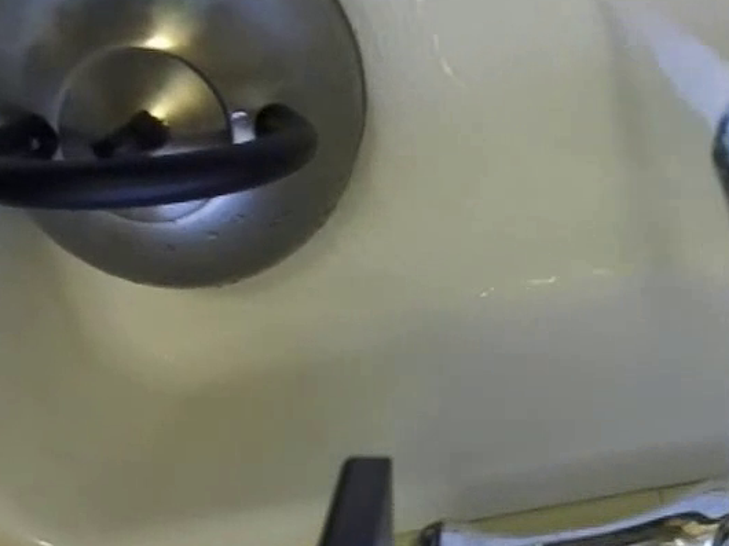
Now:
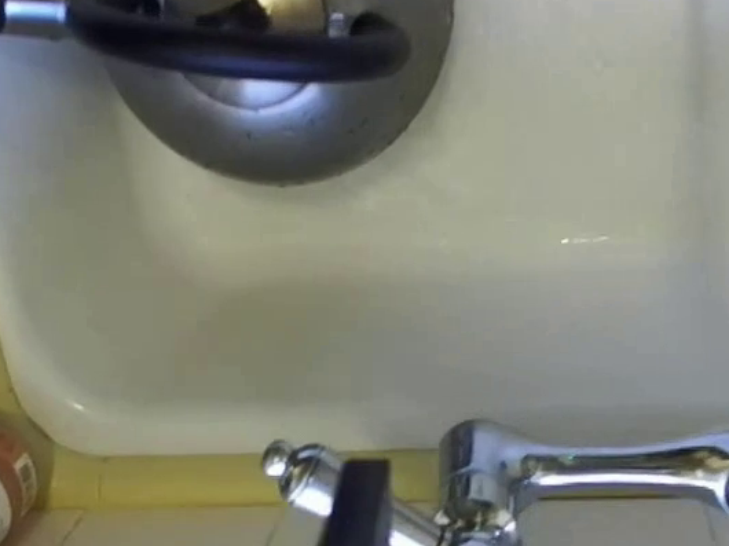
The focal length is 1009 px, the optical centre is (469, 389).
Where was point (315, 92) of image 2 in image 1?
[226, 198]
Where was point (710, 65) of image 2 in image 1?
[635, 89]
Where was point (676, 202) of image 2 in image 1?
[624, 231]
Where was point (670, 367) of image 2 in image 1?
[645, 404]
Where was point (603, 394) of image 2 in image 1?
[580, 444]
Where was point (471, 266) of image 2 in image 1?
[428, 328]
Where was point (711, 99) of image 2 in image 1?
[642, 123]
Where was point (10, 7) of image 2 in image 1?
out of view
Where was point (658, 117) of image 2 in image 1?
[591, 149]
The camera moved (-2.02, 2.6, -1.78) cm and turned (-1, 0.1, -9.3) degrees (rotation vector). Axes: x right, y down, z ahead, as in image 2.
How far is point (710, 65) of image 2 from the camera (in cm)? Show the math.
Match in image 1: (635, 89)
Lens distortion: small
Corrected for the turn = (635, 89) rotated by (1, -0.1, 9.3) degrees = (682, 101)
Parallax in y = 101 - 65 = 36 px
Pixels from centre = 101 - 389 = -288 px
Depth = (focal length * move down - pixels from centre * move ahead) / parallax = (1009 * 2.6 - (-288) * (-1.78)) / 36 = (2623.4 - 512.64) / 36 = 2110.76 / 36 = 58.6 cm
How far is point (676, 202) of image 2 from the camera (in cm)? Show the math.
Match in image 1: (624, 231)
Lens distortion: small
Corrected for the turn = (624, 231) rotated by (1, -0.1, 9.3) degrees = (648, 240)
Parallax in y = 240 - 202 = 38 px
Pixels from centre = 240 - 389 = -149 px
Depth = (focal length * move down - pixels from centre * move ahead) / parallax = (1009 * 2.6 - (-149) * (-1.78)) / 38 = (2623.4 - 265.22) / 38 = 2358.18 / 38 = 62.1 cm
